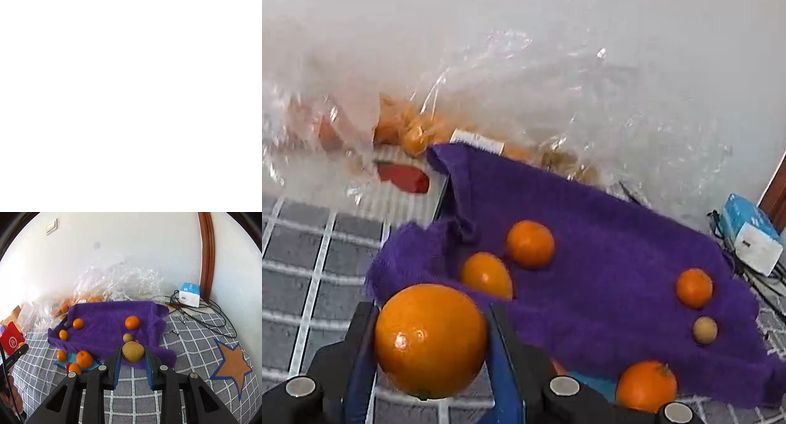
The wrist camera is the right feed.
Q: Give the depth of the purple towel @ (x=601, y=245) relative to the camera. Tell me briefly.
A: Somewhere near 39.1 cm.
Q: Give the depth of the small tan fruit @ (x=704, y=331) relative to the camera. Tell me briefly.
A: Somewhere near 31.7 cm.
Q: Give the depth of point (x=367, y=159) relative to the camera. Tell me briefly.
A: Somewhere near 27.5 cm.
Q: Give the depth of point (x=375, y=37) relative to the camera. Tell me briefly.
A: Somewhere near 41.4 cm.
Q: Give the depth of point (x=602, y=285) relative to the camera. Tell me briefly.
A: Somewhere near 33.6 cm.
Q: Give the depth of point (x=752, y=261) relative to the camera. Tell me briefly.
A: Somewhere near 53.4 cm.
